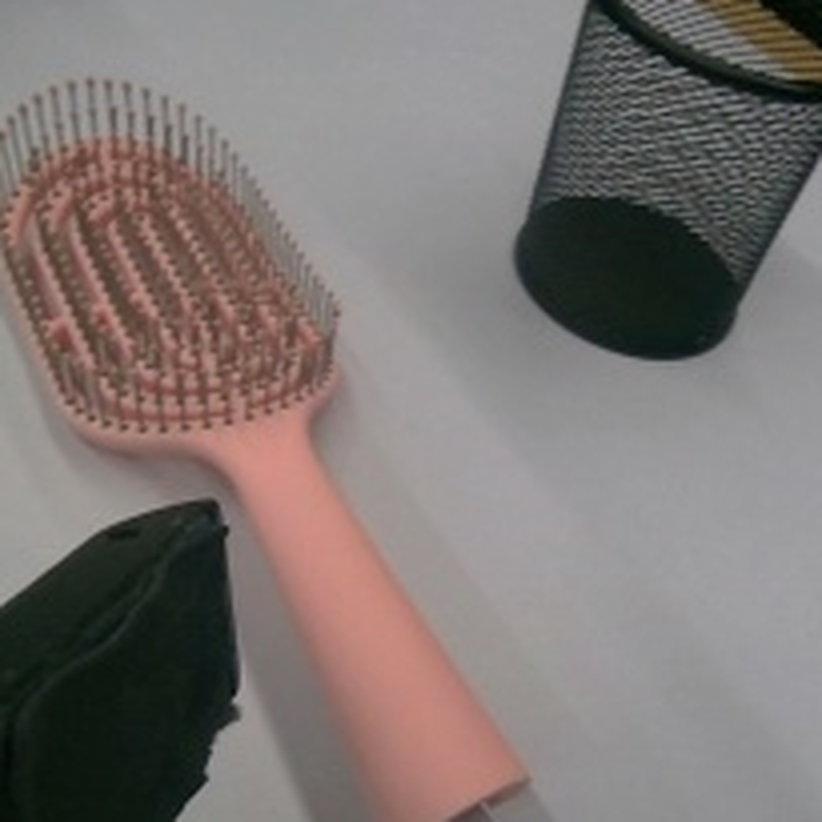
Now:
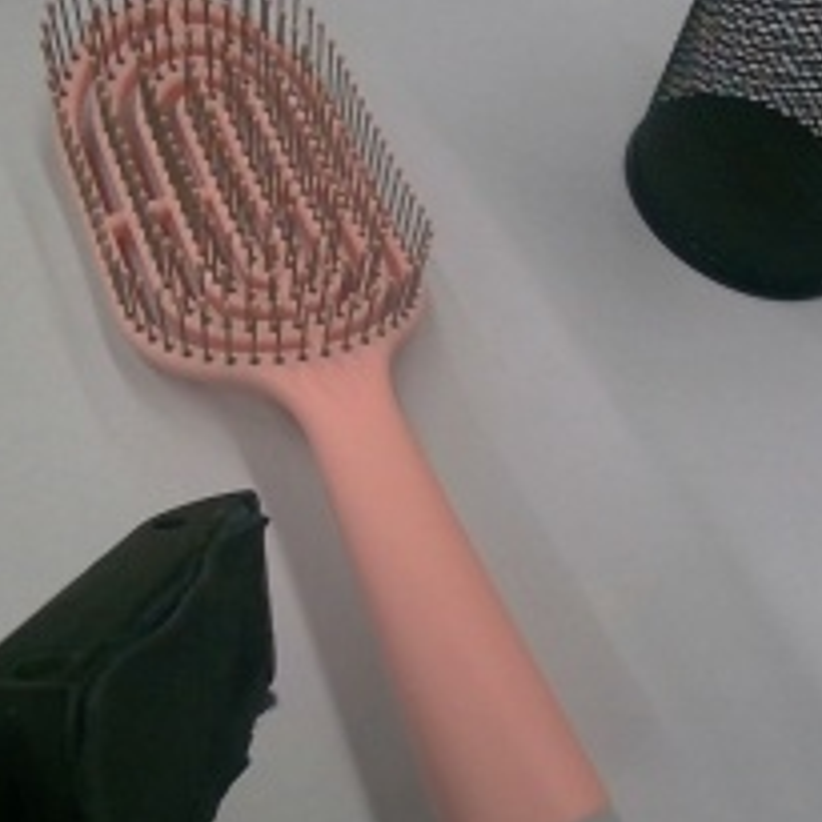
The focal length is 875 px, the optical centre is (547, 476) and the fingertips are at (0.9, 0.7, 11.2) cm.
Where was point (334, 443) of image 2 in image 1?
[262, 494]
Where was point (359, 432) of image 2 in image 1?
[284, 484]
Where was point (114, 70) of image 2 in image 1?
[51, 201]
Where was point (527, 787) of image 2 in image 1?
[446, 762]
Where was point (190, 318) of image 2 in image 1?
[125, 399]
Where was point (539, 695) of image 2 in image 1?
[457, 687]
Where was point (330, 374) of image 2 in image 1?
[255, 435]
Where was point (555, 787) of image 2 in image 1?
[472, 759]
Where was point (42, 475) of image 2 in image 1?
out of view
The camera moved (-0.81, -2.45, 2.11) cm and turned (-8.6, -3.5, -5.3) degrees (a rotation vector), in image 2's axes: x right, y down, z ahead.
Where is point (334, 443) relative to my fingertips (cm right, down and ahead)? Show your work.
Same point in image 1: (262, 494)
Lens distortion: small
Without the rotation = (262, 494) rotated by (8.6, 3.5, 5.3) degrees = (323, 339)
Shift in y = 339 - 443 = -104 px
Pixels from centre = 339 - 476 = -137 px
Depth = (focal length · move down - pixels from centre · move ahead) / shift = (875 · (-2.45) - (-137) · 2.11) / (-104) = (-2143.75 - (-289.07)) / (-104) = -1854.68 / (-104) = 17.8 cm
Right of the camera = (x - centre x) · depth / focal length = (334 - 547) · 17.8 / 875 = -4.3 cm
Down from the camera = (y - centre y) · depth / focal length = (443 - 476) · 17.8 / 875 = -0.7 cm
Offset = (right, down, depth) - fingertips = (-4.3, -0.7, 17.8) - (0.9, 0.7, 11.2) = (-5.2, -1.4, 6.6) cm
If I closed now, would that point be between the fingertips? no
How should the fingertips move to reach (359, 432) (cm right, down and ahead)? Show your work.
Same point in image 1: (284, 484)
Lens distortion: small
Without the rotation = (284, 484) rotated by (8.6, 3.5, 5.3) degrees = (345, 331)
Shift in y = 331 - 432 = -101 px
Pixels from centre = 331 - 476 = -145 px
Depth = (focal length · move down - pixels from centre · move ahead) / shift = (875 · (-2.45) - (-145) · 2.11) / (-101) = (-2143.75 - (-305.95)) / (-101) = -1837.8 / (-101) = 18.2 cm
Right of the camera = (x - centre x) · depth / focal length = (359 - 547) · 18.2 / 875 = -3.9 cm
Down from the camera = (y - centre y) · depth / focal length = (432 - 476) · 18.2 / 875 = -0.9 cm
Offset = (right, down, depth) - fingertips = (-3.9, -0.9, 18.2) - (0.9, 0.7, 11.2) = (-4.8, -1.6, 7.0) cm
If I closed now, would that point be between the fingertips? no
